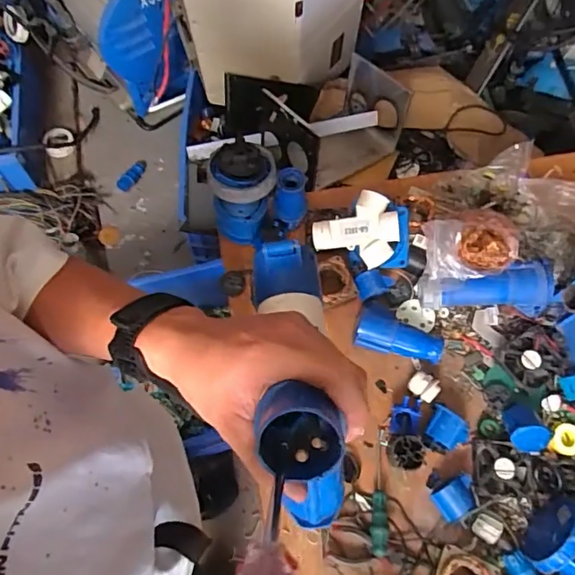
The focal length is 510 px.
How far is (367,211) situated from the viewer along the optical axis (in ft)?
2.815

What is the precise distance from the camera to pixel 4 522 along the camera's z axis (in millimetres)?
295

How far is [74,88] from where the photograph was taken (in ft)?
6.165

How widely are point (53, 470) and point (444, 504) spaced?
23.37 inches

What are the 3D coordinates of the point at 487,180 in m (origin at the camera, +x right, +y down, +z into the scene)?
(0.393, -0.210, 0.995)

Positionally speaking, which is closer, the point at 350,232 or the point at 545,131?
the point at 350,232

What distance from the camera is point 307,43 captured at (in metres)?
1.268

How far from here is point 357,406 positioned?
0.261m

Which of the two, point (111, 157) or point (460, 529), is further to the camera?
point (111, 157)

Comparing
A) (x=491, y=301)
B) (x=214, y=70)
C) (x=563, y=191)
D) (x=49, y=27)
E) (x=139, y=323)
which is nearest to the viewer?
(x=139, y=323)

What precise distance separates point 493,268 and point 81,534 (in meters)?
0.707

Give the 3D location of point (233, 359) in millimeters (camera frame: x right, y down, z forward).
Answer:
(-30, 40, 282)

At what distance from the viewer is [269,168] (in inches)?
32.45

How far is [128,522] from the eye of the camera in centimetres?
43.9

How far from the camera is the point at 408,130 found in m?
1.427

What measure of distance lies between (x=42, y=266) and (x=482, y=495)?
70.0 cm

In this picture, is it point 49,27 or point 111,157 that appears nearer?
point 49,27

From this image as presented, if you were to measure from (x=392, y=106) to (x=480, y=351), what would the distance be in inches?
28.51

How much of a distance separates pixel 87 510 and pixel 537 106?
1541mm

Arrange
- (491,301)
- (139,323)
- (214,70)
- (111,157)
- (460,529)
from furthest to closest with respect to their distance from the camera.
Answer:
(111,157), (214,70), (491,301), (460,529), (139,323)

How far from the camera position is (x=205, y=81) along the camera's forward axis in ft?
4.786

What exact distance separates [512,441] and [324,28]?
1028mm

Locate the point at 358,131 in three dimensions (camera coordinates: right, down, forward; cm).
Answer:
(19.2, -42.2, 137.1)
